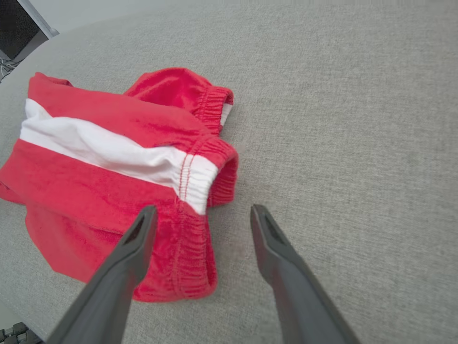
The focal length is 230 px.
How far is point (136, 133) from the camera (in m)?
0.13
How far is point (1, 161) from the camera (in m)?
0.31
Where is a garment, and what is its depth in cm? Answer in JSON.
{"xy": [115, 153], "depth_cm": 13.0}
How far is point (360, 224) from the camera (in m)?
0.13
